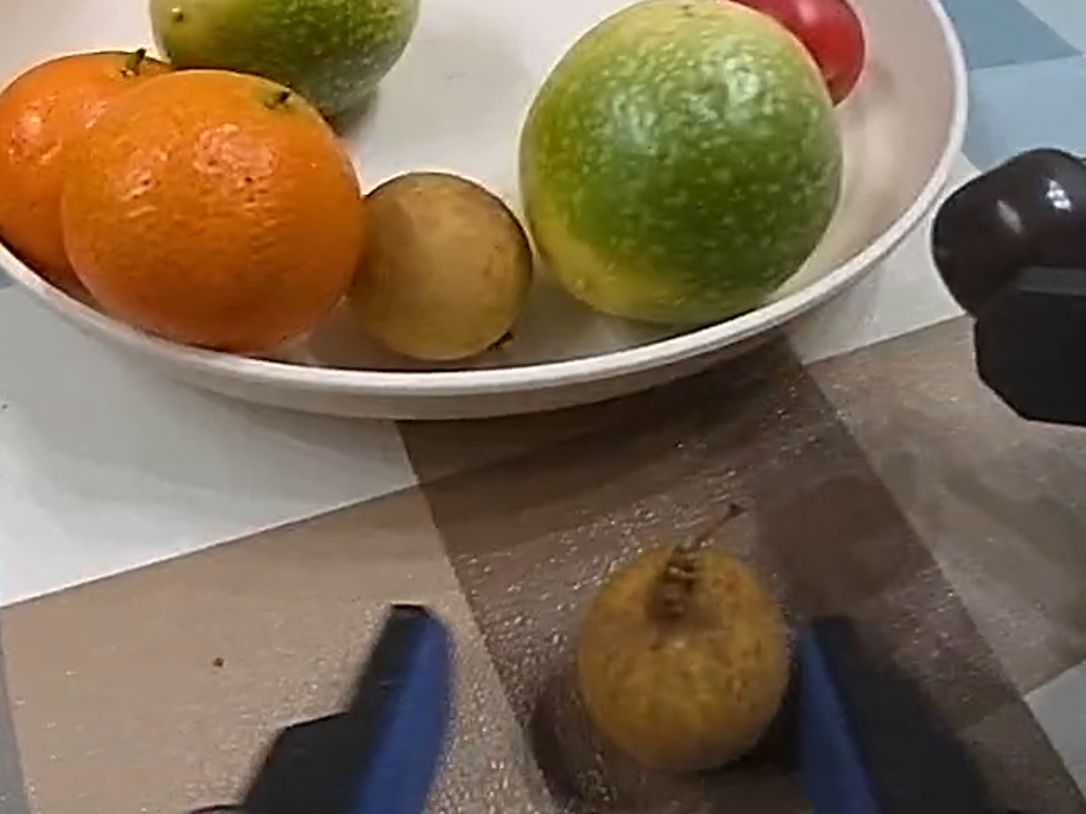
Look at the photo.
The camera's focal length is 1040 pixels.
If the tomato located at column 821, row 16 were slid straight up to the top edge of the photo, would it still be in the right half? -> yes
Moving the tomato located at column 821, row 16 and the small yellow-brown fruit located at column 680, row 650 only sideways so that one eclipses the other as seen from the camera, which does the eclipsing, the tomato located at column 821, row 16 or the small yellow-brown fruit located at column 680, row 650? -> the small yellow-brown fruit
